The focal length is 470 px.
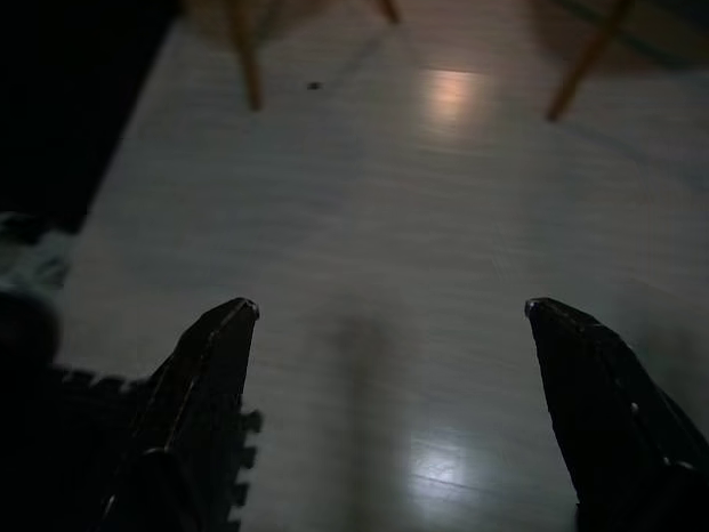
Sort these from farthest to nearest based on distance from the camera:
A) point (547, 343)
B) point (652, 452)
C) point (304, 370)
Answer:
1. point (304, 370)
2. point (547, 343)
3. point (652, 452)

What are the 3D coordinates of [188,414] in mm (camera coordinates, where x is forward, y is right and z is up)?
(72, -25, -23)

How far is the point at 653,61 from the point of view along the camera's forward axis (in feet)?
2.81

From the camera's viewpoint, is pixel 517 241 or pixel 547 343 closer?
pixel 547 343

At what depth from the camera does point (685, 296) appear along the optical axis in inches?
31.03

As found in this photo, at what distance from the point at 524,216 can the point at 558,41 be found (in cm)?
35.6

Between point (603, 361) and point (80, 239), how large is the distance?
1007mm

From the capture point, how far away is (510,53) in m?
0.89

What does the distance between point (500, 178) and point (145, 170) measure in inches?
26.90

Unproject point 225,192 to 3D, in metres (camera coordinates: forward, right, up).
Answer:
(0.884, -0.243, 0.139)

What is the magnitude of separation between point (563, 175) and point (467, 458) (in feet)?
1.69

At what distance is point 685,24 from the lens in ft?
2.84

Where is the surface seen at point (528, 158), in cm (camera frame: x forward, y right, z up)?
(84.4, 31.6, 19.7)

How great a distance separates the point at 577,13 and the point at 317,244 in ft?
2.21

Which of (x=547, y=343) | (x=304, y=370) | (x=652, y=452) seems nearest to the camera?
(x=652, y=452)

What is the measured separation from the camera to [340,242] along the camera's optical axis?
2.768 feet

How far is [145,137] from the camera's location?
0.95 meters

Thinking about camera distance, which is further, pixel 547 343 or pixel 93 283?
pixel 93 283

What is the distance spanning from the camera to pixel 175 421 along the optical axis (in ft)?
0.23

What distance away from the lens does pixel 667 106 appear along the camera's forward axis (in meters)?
0.84

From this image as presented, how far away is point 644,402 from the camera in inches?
2.82

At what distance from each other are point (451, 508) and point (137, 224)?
28.95 inches

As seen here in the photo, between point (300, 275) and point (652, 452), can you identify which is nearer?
point (652, 452)
